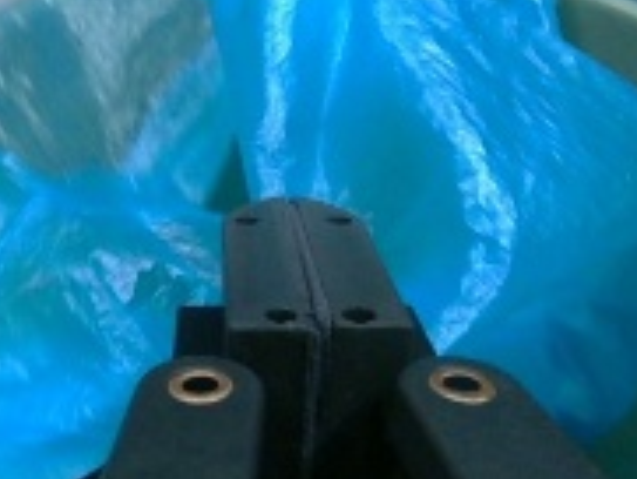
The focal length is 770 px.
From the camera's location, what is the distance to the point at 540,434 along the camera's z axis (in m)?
0.068

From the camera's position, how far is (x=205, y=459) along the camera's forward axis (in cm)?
6.2

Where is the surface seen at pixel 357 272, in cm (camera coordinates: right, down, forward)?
(0.4, 0.4, 9.2)

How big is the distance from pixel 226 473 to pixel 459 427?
0.82 inches

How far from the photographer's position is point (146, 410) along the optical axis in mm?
68

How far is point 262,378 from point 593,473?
0.033 meters

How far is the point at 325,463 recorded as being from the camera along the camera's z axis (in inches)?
3.29

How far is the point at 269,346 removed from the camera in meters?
0.080

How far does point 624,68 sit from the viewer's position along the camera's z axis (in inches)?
9.53

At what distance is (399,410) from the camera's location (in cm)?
7.4

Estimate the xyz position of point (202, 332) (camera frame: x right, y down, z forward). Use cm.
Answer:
(-1.4, 1.1, 9.1)

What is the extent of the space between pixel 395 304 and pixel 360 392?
0.011 metres

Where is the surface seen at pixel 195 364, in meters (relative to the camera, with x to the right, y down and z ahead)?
(-0.012, 0.012, 0.075)

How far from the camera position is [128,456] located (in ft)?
0.202

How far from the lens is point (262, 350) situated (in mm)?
80
